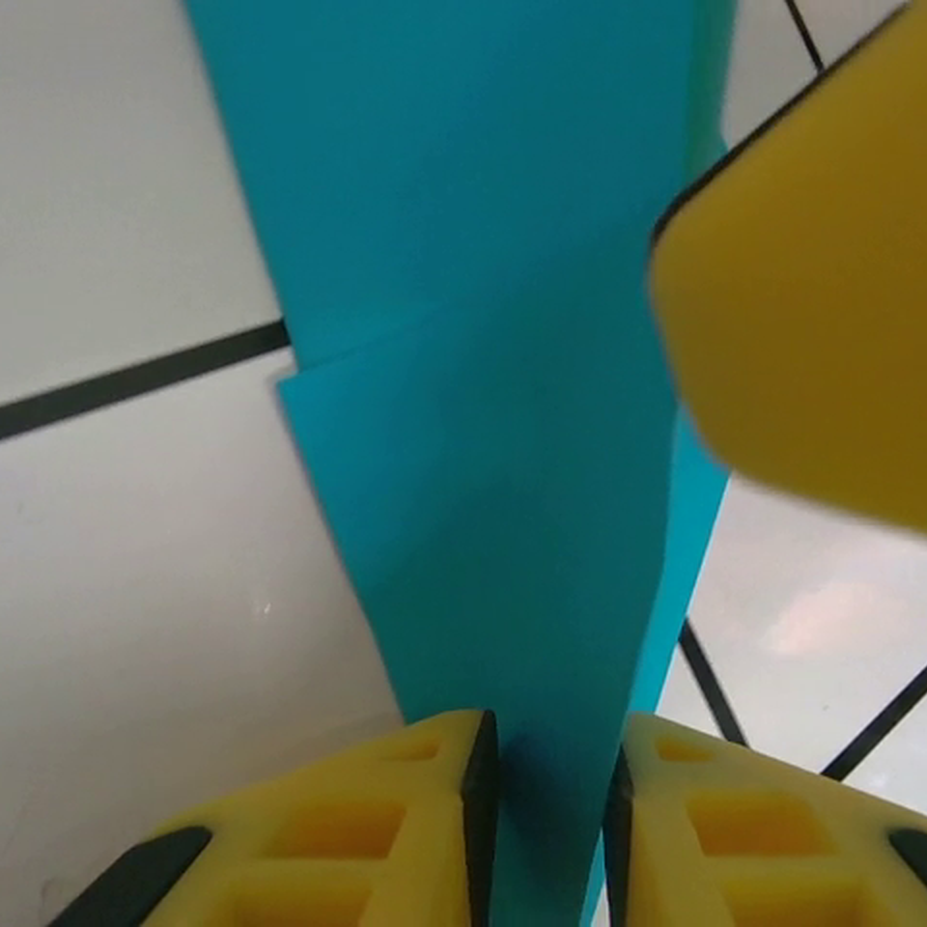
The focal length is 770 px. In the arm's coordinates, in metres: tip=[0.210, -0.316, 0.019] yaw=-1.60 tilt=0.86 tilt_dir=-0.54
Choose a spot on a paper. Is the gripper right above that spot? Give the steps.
Paper: at (485, 385)
Going straight down, the gripper lands at: (529, 742)
Offset right in the image ~ -0.005 m
Offset up in the image ~ 0.049 m
Image right, in the arm's axes = (cos(yaw), sin(yaw)) = (cos(-1.60), sin(-1.60)) = (-0.029, -1.000)
Image up, in the arm's axes = (-sin(yaw), cos(yaw)) = (1.000, -0.029)
Move = offset right * image right + offset up * image up = -0.005 * (-0.029, -1.000) + 0.049 * (1.000, -0.029) = (0.049, 0.004) m
Target = tip + move = (0.210, -0.316) + (0.049, 0.004) = (0.259, -0.312) m
Distance to move = sqrt(0.049**2 + 0.004**2) = 0.049 m
Lined up (within 0.02 m)? 0.049 >= 0.02, so no
